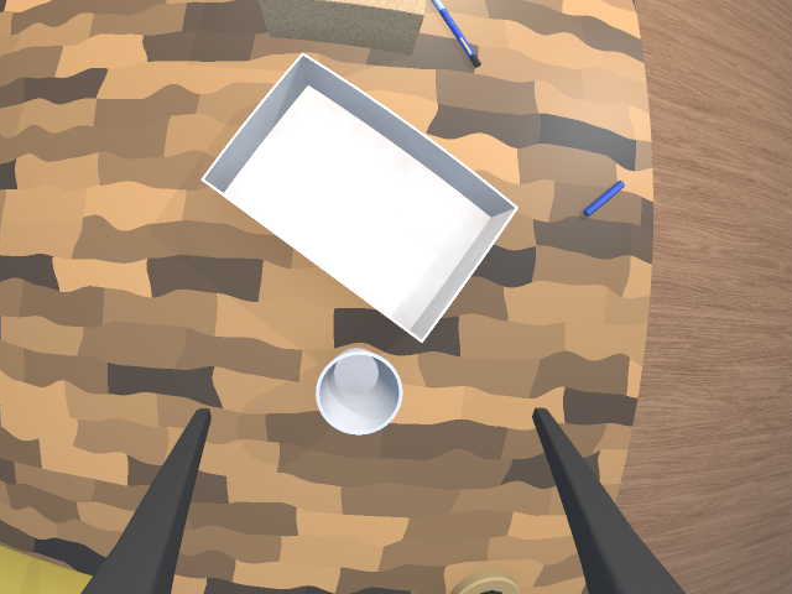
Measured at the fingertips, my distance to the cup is 351 millimetres.
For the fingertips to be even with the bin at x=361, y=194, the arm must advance 358 millimetres.
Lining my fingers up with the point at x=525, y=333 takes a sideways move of 184 millimetres right.
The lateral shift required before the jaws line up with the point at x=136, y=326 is 229 millimetres left.
